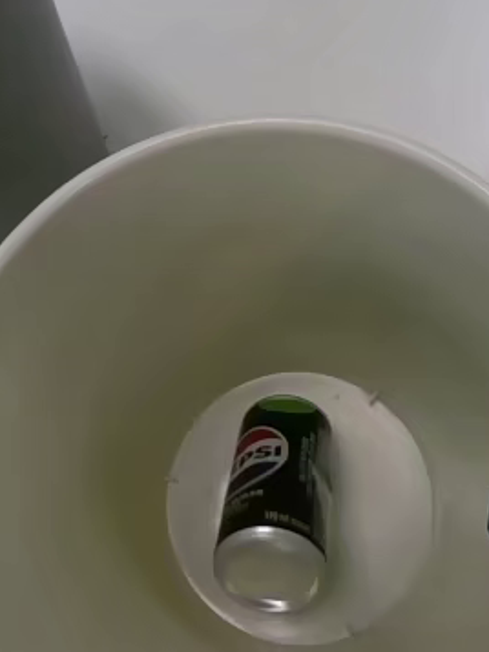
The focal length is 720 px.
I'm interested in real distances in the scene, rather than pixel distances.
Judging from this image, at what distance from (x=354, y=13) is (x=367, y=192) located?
336mm

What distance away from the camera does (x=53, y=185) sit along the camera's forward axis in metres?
0.410

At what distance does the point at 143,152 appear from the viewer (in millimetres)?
251

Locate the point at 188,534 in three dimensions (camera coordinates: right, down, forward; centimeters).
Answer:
(-3.2, 11.8, 40.9)

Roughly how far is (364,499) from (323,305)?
123mm

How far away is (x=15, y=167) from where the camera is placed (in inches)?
14.56

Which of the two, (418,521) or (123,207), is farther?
(418,521)

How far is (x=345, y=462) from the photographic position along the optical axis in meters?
0.418

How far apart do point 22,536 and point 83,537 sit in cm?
4.9

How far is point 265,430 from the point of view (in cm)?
37.8

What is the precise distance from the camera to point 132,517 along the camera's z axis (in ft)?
1.205

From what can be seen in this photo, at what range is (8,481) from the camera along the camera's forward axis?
25.9 cm

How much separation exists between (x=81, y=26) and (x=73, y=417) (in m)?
0.384

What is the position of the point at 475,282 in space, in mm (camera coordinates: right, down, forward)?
(87, -17, 273)

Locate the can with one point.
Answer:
[274,501]

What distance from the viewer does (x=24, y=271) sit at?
254mm

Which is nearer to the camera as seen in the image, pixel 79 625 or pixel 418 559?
pixel 79 625

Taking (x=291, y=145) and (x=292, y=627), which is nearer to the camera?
(x=291, y=145)
